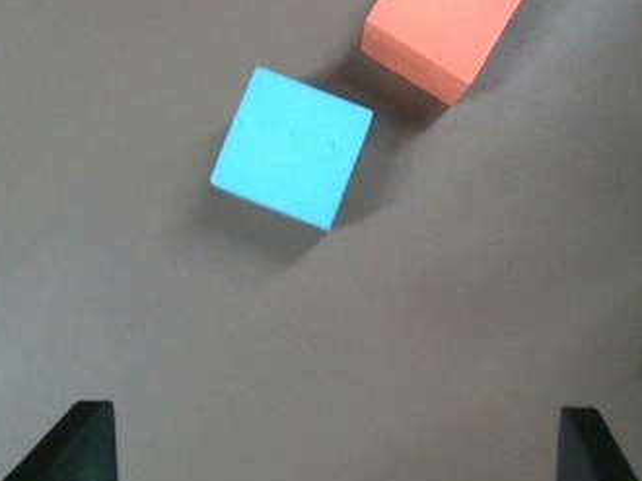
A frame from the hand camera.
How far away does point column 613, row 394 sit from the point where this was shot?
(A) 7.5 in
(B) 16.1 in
B
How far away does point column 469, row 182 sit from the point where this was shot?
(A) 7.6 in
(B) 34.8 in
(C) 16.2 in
C
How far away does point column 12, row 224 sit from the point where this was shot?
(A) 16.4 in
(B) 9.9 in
A
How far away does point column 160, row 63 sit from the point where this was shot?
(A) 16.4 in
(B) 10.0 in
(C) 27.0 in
A
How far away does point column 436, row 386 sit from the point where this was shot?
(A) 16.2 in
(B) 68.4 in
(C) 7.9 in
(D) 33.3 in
A
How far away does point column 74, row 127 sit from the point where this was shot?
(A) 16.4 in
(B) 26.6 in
A
